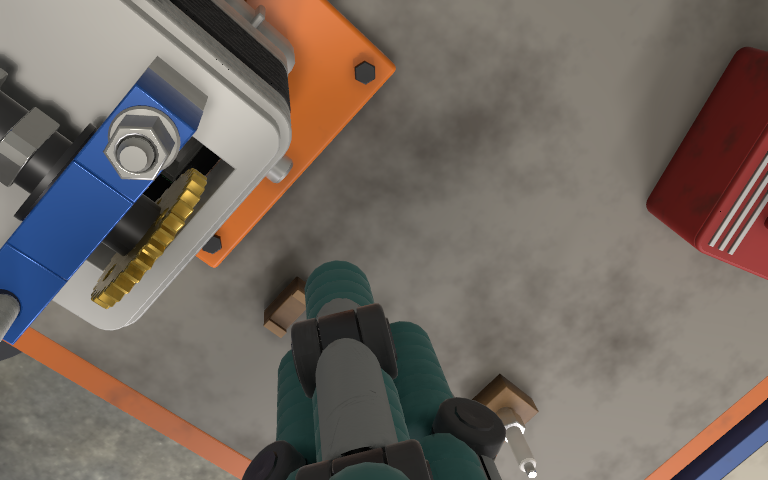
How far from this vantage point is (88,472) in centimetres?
144.7

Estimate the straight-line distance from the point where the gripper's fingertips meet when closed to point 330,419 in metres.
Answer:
0.06

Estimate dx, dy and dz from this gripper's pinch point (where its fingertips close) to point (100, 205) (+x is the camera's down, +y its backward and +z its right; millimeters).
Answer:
(-37, -12, -65)

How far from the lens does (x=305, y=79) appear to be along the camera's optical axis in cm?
39.3

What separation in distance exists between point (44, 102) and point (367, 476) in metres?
0.17

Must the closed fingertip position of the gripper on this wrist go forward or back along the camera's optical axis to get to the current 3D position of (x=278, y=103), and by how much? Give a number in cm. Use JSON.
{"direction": "forward", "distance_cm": 6.2}

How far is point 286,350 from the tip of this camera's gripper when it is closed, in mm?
304

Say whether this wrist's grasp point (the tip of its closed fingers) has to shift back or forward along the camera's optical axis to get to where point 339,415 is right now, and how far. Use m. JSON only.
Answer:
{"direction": "back", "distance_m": 0.062}

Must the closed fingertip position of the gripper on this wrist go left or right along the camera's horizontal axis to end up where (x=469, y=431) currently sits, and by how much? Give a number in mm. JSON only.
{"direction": "right", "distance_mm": 24}

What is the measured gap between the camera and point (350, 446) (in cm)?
10.4

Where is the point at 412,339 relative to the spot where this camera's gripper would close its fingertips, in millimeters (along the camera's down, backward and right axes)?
(-4, -2, 14)

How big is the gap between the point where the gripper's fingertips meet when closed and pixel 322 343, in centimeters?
4.2

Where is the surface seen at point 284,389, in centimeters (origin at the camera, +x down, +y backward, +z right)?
(3.5, -16.9, -2.3)

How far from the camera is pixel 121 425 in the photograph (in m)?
1.41

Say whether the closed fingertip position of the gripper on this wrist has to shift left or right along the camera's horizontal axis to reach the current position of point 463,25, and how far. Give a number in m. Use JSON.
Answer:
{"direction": "right", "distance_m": 0.051}

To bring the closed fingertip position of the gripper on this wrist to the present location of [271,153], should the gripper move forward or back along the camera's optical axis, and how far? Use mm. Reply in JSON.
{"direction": "forward", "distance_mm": 53}

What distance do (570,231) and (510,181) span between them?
0.06m

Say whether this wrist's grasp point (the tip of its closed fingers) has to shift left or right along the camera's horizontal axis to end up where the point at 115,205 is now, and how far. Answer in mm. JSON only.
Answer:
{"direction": "left", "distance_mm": 62}

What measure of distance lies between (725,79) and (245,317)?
0.32m

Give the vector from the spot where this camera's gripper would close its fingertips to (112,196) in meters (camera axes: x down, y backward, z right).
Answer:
(-0.040, -0.012, -0.062)
